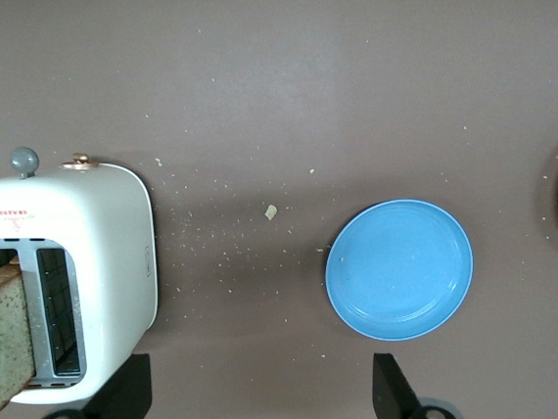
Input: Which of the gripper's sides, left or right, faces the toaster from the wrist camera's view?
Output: left
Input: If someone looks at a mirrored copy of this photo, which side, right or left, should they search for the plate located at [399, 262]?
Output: left
